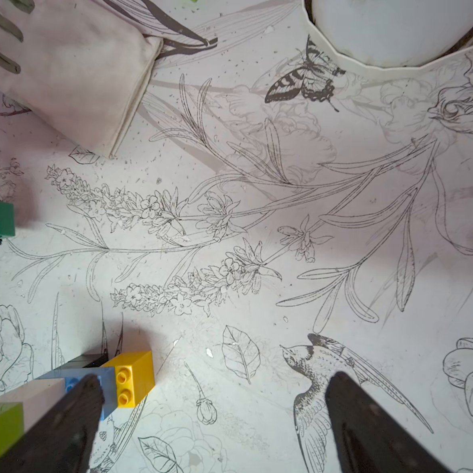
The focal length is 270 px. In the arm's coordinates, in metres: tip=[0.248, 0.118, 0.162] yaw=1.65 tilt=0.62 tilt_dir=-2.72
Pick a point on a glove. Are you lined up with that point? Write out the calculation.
Glove: at (63, 55)
Going straight down, the gripper lands at: (254, 316)
Gap right in the image ≈ -0.208 m
Gap up in the image ≈ 0.258 m
Image right, in the arm's axes = (cos(yaw), sin(yaw)) = (cos(1.65), sin(1.65)) = (-0.079, 0.997)
Image up, in the arm's axes = (-sin(yaw), cos(yaw)) = (-0.997, -0.079)
Move = gap right × image right + gap up × image up = -0.208 × (-0.079, 0.997) + 0.258 × (-0.997, -0.079) = (-0.241, -0.228) m
Goal = tip + move = (0.248, 0.118) + (-0.241, -0.228) = (0.007, -0.110) m
Distance to move = √((-0.241)² + (-0.228)²) = 0.332 m
Lined up (within 0.02 m)? 0.332 ≥ 0.02, so no
